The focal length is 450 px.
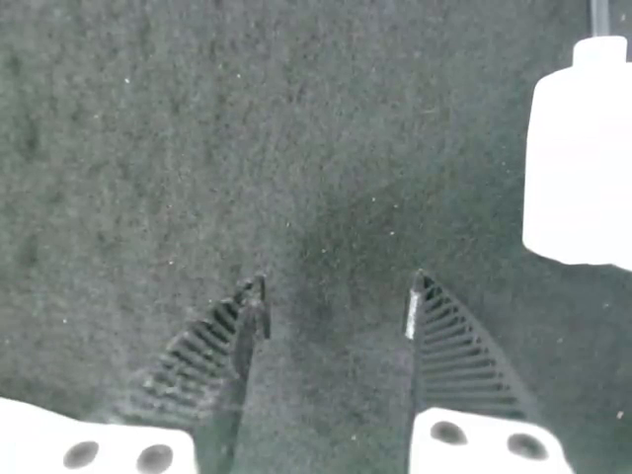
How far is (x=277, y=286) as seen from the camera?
13.6cm

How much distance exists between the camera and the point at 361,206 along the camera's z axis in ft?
0.430

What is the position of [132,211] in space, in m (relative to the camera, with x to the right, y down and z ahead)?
(-0.053, -0.005, 0.134)

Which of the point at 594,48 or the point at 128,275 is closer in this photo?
the point at 594,48

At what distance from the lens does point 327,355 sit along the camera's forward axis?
5.46 inches

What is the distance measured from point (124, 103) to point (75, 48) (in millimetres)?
20

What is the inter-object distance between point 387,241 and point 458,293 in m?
0.027

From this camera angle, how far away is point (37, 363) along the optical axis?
0.144m

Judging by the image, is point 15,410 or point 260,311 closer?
point 260,311

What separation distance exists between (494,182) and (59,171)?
4.99 inches

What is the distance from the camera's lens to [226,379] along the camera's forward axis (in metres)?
0.090

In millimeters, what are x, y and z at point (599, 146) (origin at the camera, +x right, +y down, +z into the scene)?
(70, -20, 109)

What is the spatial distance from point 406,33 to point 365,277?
0.070 meters

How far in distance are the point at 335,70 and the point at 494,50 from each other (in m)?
0.044

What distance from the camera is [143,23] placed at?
12.5cm

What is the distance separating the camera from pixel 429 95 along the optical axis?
0.125 meters

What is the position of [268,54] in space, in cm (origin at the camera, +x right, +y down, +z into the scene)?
(-1.2, -4.9, 12.5)

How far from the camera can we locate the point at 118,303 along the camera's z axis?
139 mm

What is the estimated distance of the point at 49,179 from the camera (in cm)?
13.4
